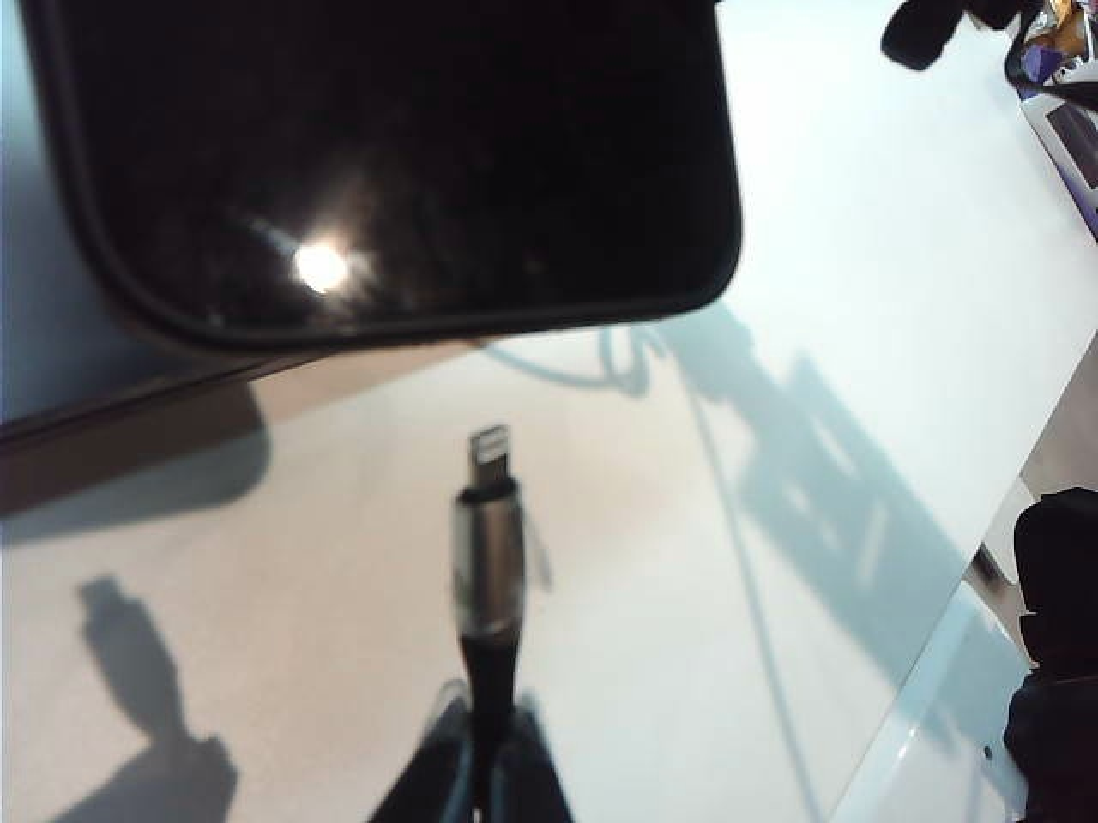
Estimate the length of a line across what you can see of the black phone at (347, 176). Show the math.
True span ≈ 7.9 cm
Endpoints: (59, 176), (733, 176)
Span in pixels = 733 - 59 = 674 px
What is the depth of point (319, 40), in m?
0.078
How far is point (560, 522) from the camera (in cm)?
22.5
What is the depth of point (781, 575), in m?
0.282
